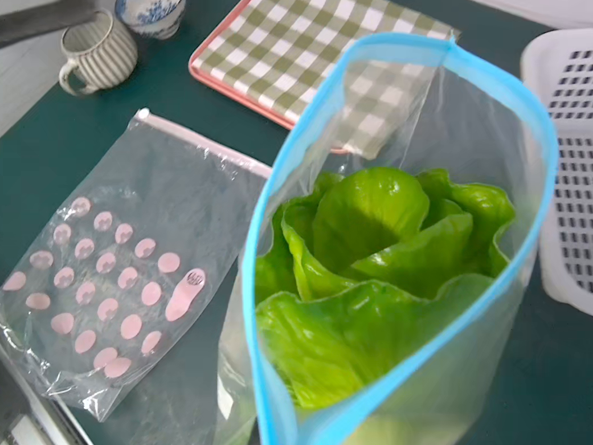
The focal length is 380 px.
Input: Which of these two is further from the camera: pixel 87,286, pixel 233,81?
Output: pixel 233,81
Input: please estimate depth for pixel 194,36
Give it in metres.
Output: approx. 0.632 m
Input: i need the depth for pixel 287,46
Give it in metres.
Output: approx. 0.582 m
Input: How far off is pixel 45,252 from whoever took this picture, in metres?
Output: approx. 0.495 m
